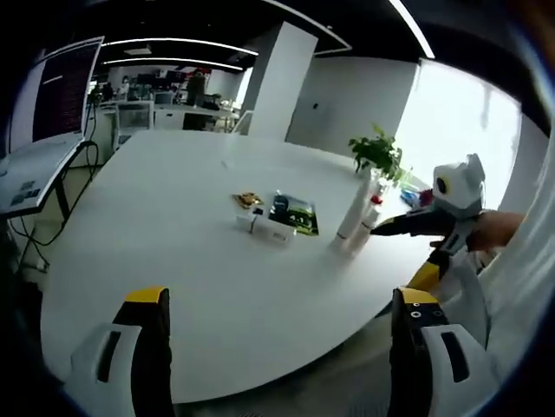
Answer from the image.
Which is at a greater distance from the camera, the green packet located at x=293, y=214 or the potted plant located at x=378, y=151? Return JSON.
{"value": "potted plant"}
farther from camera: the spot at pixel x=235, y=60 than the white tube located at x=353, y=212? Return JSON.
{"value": true}
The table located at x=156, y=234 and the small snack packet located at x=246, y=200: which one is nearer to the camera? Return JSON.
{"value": "table"}
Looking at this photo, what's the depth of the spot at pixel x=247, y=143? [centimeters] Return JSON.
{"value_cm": 97.8}
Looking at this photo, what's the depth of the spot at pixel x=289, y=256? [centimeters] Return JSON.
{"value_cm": 32.8}
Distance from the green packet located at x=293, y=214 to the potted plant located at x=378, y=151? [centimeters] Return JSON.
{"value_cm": 82.5}
